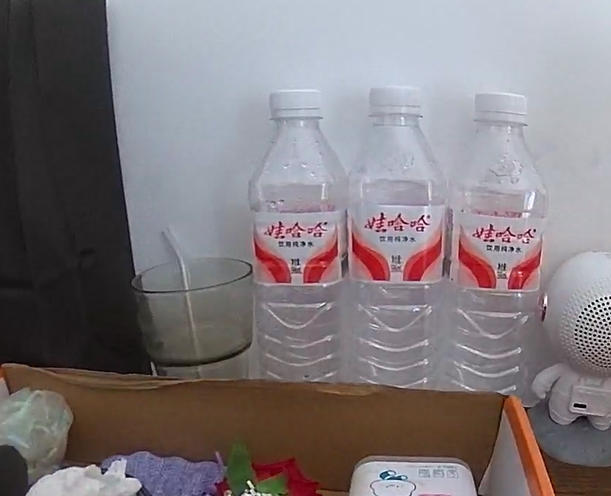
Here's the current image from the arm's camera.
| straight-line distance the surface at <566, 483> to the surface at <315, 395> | 17 cm |
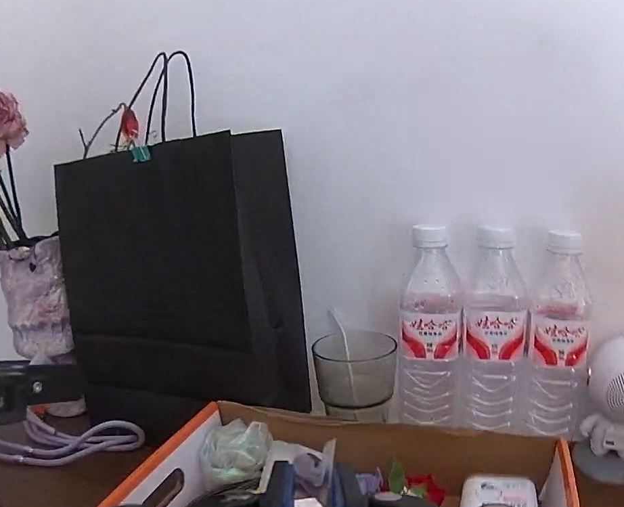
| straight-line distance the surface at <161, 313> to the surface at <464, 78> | 37 cm |
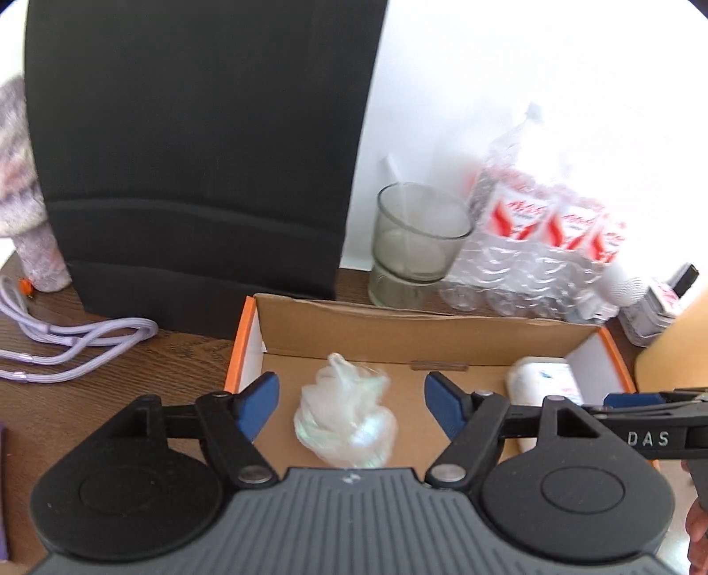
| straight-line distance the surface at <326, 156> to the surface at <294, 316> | 12 cm |
